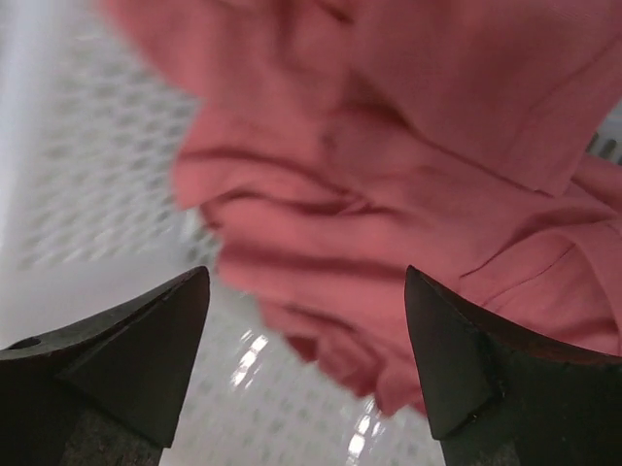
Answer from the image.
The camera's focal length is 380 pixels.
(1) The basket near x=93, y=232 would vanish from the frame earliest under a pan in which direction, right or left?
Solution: right
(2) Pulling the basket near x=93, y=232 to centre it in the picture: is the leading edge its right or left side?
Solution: right
